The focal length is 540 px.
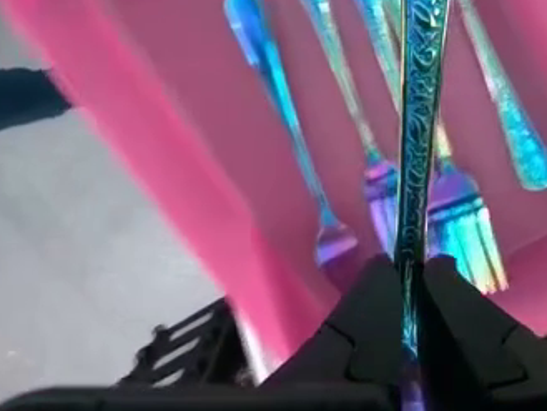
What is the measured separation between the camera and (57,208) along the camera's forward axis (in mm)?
1219

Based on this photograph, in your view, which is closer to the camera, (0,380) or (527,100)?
(527,100)

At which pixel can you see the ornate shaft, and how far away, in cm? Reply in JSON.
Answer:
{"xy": [411, 245], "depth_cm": 10.2}

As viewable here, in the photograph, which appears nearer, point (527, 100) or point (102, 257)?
point (527, 100)

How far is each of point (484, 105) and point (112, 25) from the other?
19.7cm

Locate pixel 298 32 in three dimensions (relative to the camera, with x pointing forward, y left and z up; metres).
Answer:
(0.270, -0.013, 0.088)

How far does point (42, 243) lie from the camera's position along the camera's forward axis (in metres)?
1.253

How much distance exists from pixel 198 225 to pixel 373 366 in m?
0.212

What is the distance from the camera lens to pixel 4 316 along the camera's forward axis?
1341mm

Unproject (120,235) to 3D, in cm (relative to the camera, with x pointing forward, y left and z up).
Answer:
(121.9, 32.3, -6.4)

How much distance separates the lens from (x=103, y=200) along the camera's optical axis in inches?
47.13

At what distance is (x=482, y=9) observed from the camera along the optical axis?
25.0 cm

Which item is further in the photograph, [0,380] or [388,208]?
[0,380]

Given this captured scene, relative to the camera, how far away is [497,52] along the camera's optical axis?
0.840 feet

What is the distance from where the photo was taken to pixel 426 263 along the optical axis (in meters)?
0.094

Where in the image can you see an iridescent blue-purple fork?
(424, 35)

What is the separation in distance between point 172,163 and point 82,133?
0.934 m

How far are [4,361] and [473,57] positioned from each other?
4.653ft

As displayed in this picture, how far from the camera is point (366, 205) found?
295mm
